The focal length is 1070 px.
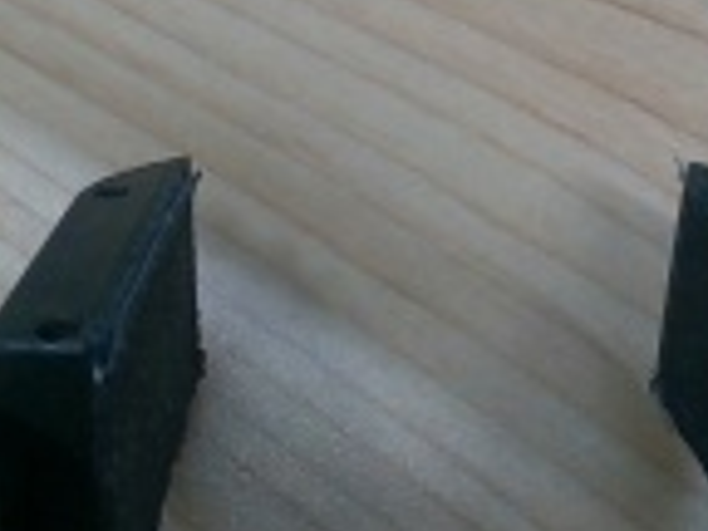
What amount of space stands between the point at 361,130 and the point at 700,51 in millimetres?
46

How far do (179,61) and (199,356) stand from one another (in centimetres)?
4.0

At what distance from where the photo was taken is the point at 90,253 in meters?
0.079

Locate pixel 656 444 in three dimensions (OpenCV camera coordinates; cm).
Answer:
(3.1, 1.8, 11.2)

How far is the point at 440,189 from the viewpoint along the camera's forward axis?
0.409 ft

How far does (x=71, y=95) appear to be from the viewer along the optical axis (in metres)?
0.127

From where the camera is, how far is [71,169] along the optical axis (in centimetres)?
12.3

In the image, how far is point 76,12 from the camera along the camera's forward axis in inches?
5.26

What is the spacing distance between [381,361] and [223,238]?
0.023 m

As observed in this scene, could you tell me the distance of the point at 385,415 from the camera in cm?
11.2

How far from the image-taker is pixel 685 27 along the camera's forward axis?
0.138m

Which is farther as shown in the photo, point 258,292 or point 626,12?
point 626,12

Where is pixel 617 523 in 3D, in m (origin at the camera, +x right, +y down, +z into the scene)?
(0.026, 0.025, 0.108)

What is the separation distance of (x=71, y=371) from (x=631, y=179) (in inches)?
3.15

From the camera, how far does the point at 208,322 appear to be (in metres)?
0.115

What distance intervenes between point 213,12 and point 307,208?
31 millimetres

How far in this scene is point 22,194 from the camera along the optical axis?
0.397ft

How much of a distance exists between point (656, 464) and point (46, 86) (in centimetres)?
8.2

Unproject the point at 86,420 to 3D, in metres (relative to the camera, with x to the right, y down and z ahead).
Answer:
(-0.017, 0.010, 0.068)
